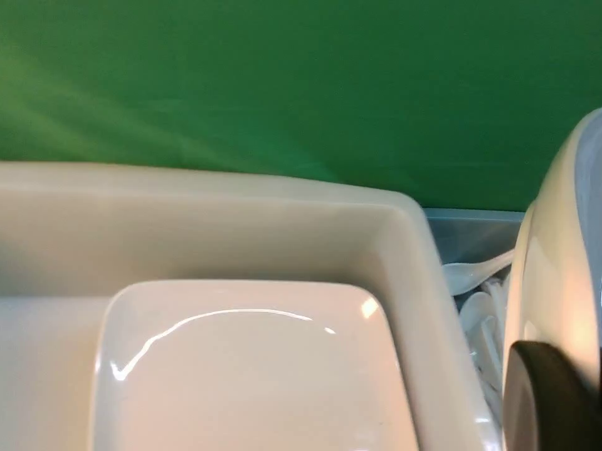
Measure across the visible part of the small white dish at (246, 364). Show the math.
True size ≈ 23.0 cm
Edges: (96, 365), (398, 365)
Size in pixels = 398 - 96 = 302 px
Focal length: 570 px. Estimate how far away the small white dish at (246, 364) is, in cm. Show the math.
Distance = focal length * true size / size in pixels = 570 * 23.0 / 302 = 43.4 cm
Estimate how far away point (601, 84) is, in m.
0.454
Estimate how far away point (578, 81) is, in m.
0.443
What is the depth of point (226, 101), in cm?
38.2
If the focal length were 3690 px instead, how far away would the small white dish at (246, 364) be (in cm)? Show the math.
Distance = focal length * true size / size in pixels = 3690 * 23.0 / 302 = 281.0 cm
